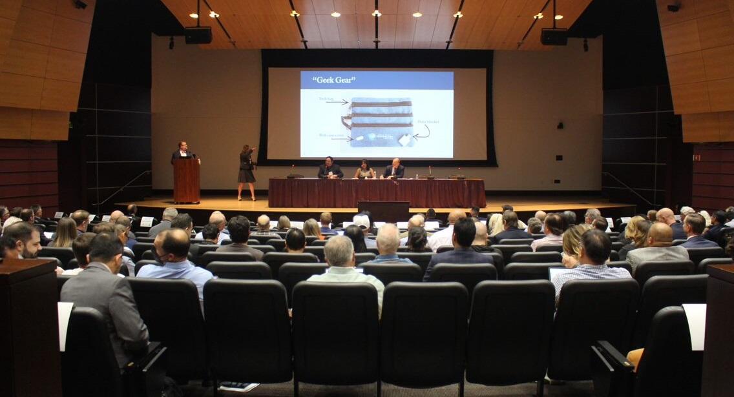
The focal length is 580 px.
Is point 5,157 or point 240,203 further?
point 240,203

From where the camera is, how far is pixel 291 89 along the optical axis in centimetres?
1430

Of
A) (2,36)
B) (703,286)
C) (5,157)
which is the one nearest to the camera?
(703,286)

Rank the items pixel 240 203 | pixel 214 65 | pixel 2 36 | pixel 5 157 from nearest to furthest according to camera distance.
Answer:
pixel 2 36 < pixel 5 157 < pixel 240 203 < pixel 214 65

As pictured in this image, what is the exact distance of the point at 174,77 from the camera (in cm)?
1472

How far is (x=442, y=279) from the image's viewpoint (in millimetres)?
3410

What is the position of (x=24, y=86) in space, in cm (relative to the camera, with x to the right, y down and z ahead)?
(-555, -181, 940)

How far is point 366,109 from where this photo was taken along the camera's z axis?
45.6 ft

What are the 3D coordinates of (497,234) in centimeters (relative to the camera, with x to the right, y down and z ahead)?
(136, 38, 604)

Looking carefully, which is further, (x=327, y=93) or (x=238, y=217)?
(x=327, y=93)

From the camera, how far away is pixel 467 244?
12.8 ft

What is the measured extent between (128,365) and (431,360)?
1304 mm

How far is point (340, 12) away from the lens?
10891 mm

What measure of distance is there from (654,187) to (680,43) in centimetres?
416

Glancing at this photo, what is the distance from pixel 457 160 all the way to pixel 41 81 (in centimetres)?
911

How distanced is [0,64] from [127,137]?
5.35 meters

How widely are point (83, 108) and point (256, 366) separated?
37.6 feet

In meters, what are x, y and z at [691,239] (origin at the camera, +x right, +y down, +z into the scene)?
(2.68, 0.34, 4.78)

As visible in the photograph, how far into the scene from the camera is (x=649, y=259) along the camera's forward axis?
3854 mm

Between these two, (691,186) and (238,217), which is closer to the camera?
(238,217)

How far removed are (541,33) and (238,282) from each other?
994 centimetres

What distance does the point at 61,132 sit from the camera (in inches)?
422

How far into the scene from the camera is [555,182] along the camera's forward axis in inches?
590
